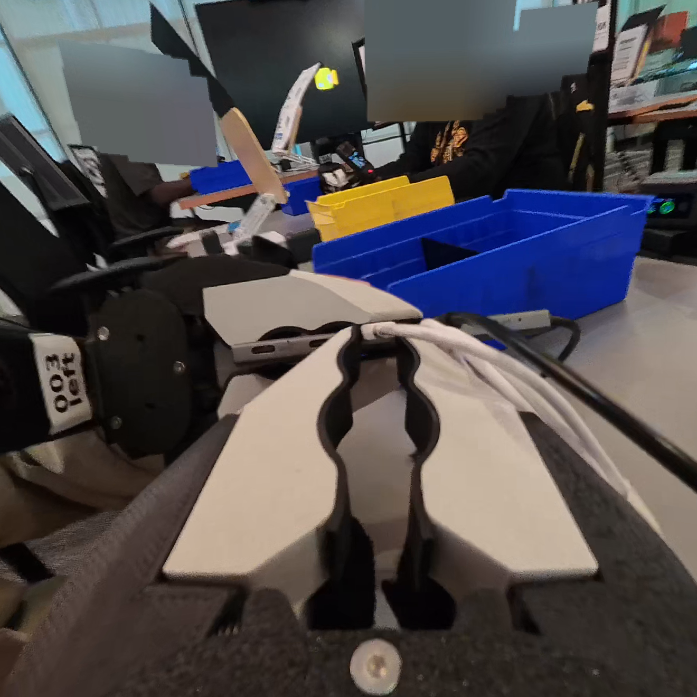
Between the blue bin at (508, 261) and the yellow bin at (382, 206), the more distant from the lens is the yellow bin.
In camera coordinates, the point at (511, 260) has a depth of 13.7 inches.
The distance from the camera to the point at (473, 161) is 44.3 inches.
Of the point at (460, 179) and the point at (492, 217), nearest the camera position is the point at (492, 217).
